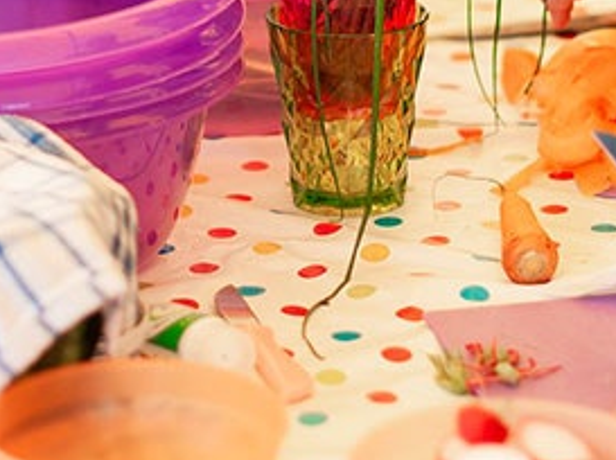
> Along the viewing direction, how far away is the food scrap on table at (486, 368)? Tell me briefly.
About 1.41 m.
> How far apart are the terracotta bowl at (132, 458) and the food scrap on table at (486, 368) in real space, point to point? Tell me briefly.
About 0.21 m, straight-line.
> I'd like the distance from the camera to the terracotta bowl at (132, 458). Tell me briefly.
Depth: 1.27 m.
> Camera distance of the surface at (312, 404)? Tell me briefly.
Roughly 1.39 m.
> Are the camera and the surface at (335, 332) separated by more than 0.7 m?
Yep
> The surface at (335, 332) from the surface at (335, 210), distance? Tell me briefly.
The distance is about 0.15 m.
